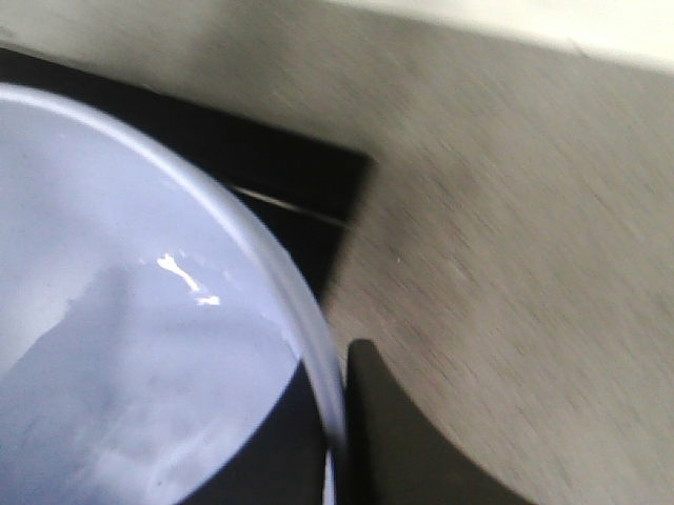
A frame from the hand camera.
From the camera's viewpoint, the closer of the spot at pixel (x=589, y=461) and the spot at pixel (x=199, y=438) is the spot at pixel (x=199, y=438).
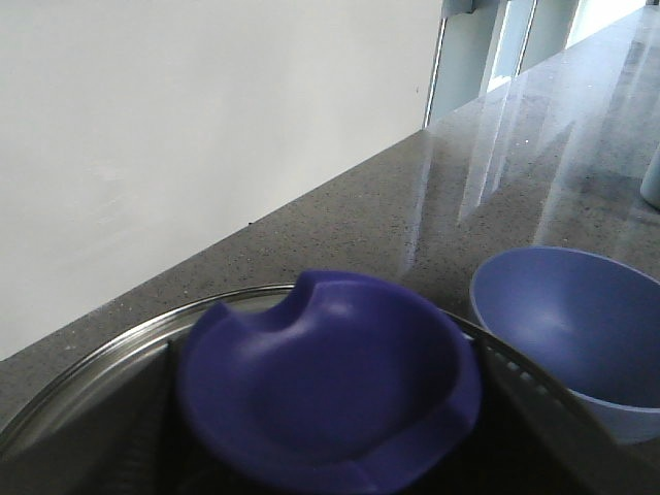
From the camera's viewpoint, the closer of the spot at pixel (x=162, y=378) and the spot at pixel (x=640, y=276) is the spot at pixel (x=162, y=378).
